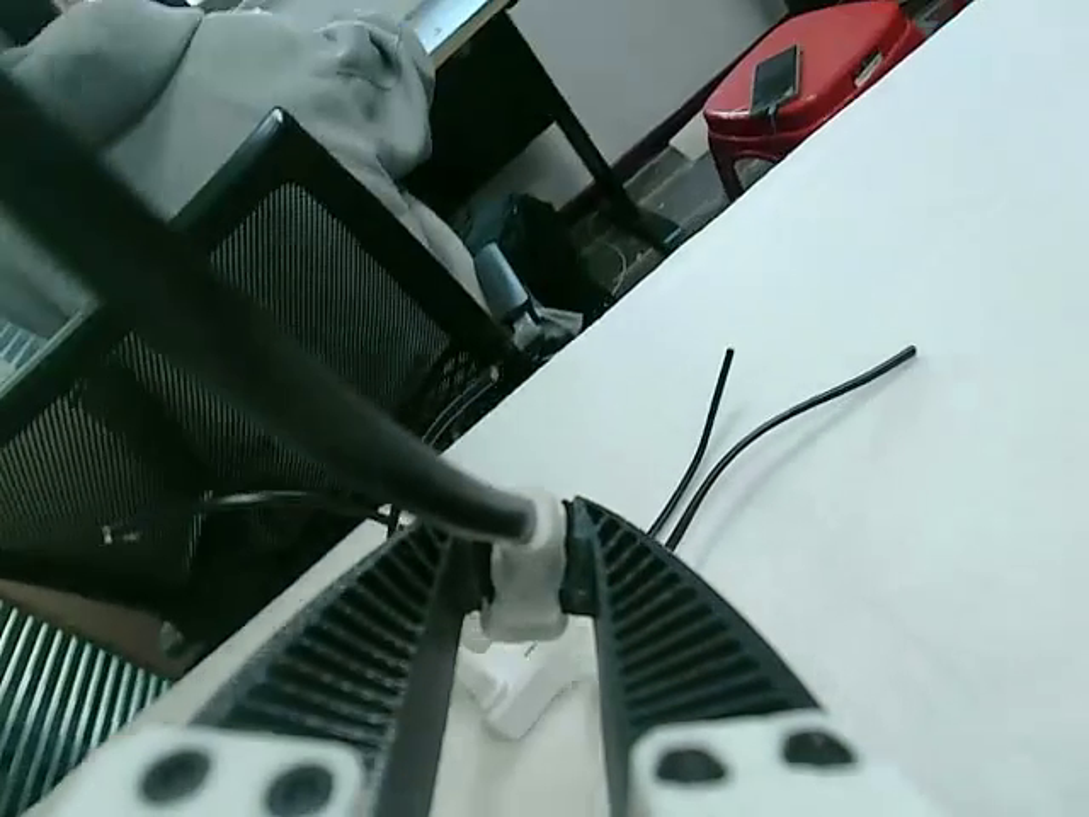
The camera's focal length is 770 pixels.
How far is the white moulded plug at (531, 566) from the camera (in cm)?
12.5
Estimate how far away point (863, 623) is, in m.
0.248
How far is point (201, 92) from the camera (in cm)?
68.8
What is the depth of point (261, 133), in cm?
53.2
